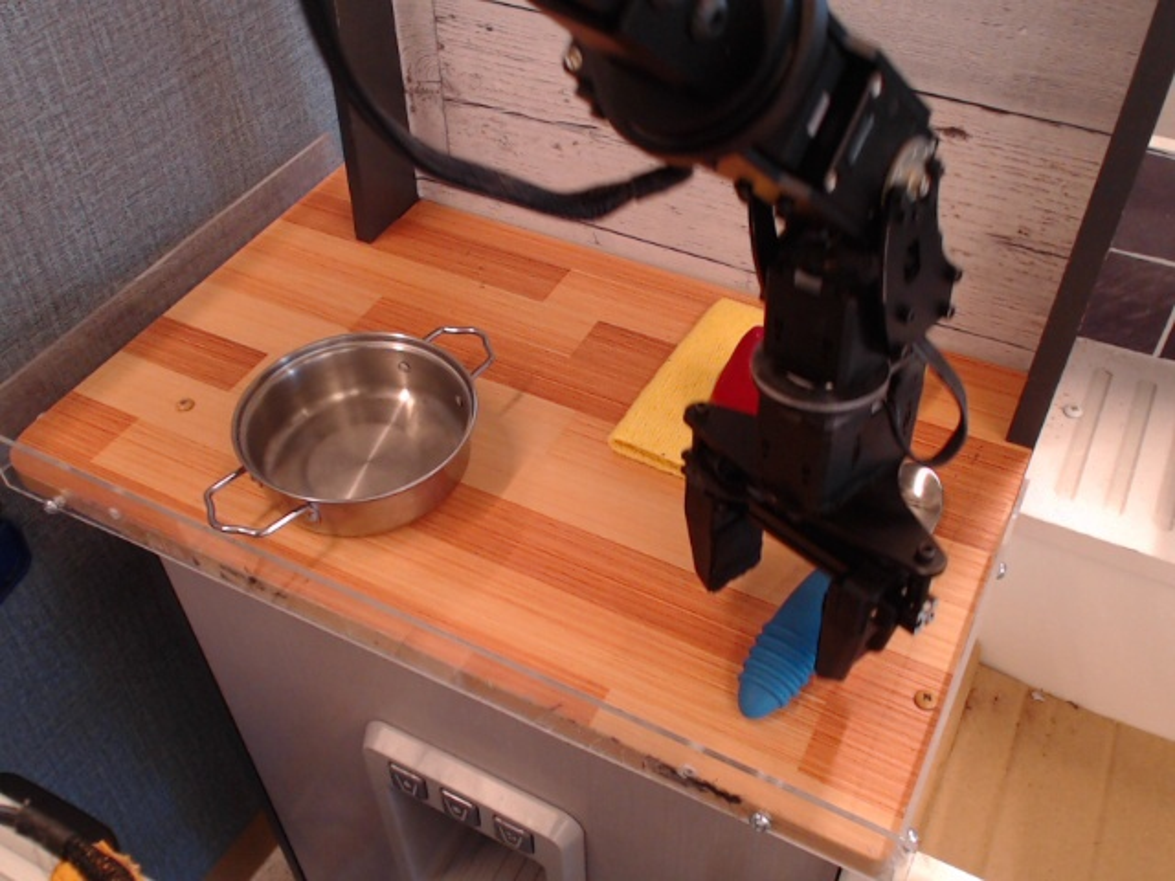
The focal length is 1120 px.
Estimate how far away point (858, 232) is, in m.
0.27
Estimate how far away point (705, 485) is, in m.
0.38
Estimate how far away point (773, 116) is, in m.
0.21
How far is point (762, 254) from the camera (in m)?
0.31
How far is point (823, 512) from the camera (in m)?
0.34
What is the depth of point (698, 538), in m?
0.39
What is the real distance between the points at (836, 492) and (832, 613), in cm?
3.9
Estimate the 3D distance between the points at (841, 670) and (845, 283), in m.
0.14
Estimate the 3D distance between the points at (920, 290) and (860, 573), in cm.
9.0
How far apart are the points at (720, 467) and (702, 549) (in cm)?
3.4
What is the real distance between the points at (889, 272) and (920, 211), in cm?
1.7
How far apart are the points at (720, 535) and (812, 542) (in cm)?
4.0
